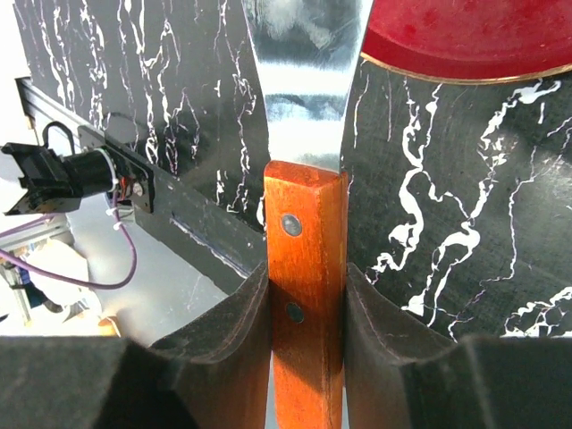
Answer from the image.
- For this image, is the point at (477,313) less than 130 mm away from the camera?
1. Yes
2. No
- 2
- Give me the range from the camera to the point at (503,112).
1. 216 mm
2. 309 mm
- 1
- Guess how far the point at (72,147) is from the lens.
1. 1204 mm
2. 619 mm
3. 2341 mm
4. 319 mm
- 2
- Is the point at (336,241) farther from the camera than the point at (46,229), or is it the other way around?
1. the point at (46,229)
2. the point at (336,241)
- 1
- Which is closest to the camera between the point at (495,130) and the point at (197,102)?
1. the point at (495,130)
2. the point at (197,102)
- 1
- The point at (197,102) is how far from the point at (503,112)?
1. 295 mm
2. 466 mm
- 1
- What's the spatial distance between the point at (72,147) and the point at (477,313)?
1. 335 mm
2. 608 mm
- 2
